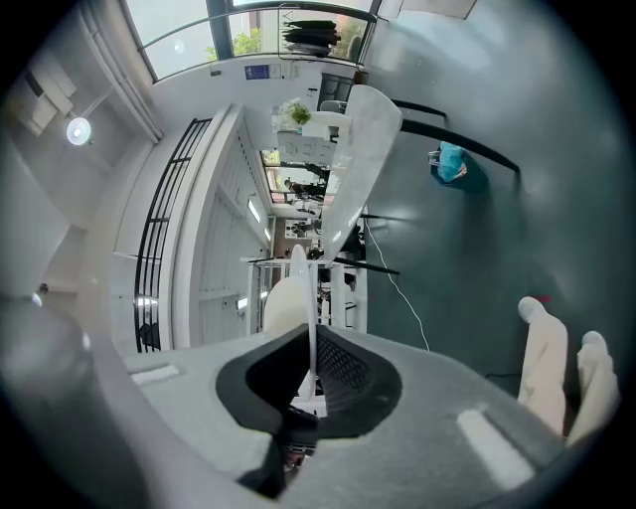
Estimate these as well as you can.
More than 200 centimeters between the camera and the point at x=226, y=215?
yes

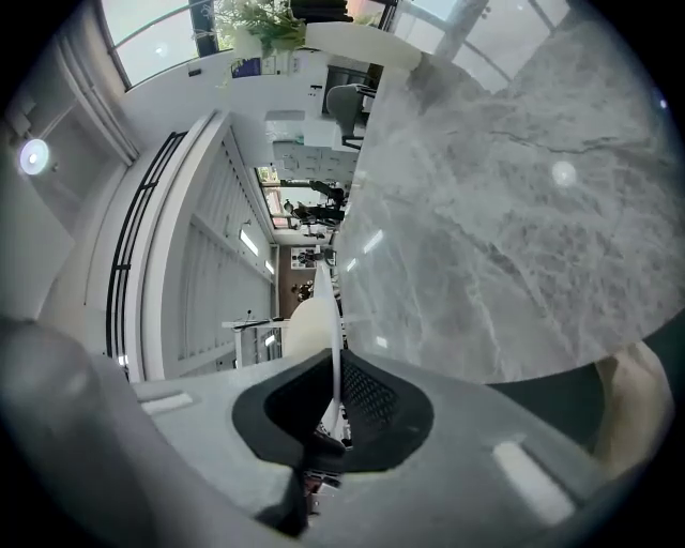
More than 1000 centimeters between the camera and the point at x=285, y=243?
no

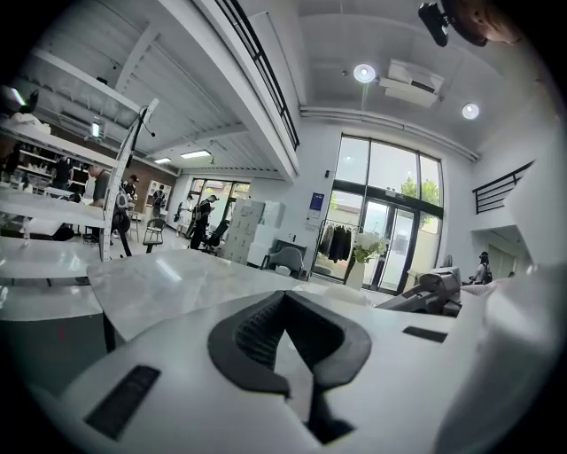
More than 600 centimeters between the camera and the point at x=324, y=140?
no

